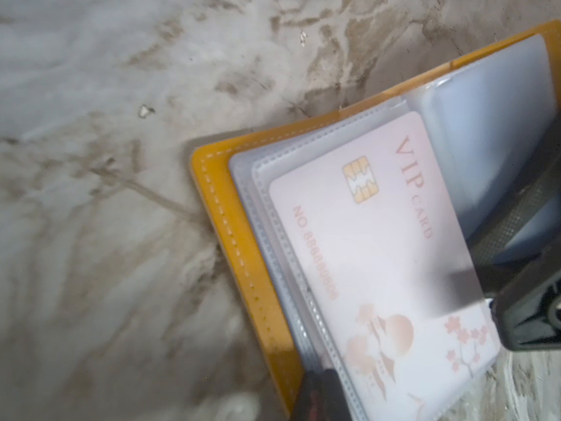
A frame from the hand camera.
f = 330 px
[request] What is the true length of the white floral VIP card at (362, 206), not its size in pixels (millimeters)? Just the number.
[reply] 87
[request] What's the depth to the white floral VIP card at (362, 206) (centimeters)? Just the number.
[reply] 10
